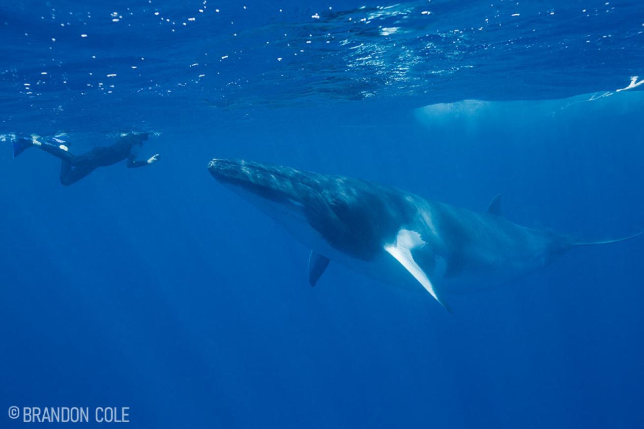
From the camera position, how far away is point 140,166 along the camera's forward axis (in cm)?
1495

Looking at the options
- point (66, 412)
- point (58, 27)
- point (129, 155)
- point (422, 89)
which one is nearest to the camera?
point (58, 27)

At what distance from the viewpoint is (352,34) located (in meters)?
12.1

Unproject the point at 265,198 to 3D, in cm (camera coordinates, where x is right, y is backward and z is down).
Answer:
(-80, -629, -23)

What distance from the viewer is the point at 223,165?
6.25m

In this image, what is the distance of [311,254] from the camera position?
9758 mm

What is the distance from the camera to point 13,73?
526 inches

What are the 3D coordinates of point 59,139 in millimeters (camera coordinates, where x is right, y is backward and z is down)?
(-17422, -29547, -4980)

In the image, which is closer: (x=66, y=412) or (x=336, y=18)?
(x=336, y=18)

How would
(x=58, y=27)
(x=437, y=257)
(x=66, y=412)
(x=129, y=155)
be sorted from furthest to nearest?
1. (x=66, y=412)
2. (x=129, y=155)
3. (x=58, y=27)
4. (x=437, y=257)

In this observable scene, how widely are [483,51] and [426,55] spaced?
183 centimetres

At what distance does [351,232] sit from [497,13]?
768 cm

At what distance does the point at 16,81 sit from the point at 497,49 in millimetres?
15674

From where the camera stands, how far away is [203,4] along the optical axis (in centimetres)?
928

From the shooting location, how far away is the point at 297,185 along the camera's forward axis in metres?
6.66

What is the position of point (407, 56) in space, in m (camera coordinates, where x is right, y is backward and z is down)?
(2.91, -15.16, -5.39)

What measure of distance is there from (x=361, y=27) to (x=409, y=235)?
643cm

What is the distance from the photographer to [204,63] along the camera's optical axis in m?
14.5

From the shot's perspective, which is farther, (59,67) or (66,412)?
(66,412)

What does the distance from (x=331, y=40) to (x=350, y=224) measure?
25.0ft

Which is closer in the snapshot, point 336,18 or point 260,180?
point 260,180

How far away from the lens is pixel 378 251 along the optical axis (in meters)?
7.23

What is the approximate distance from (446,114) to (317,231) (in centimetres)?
3420
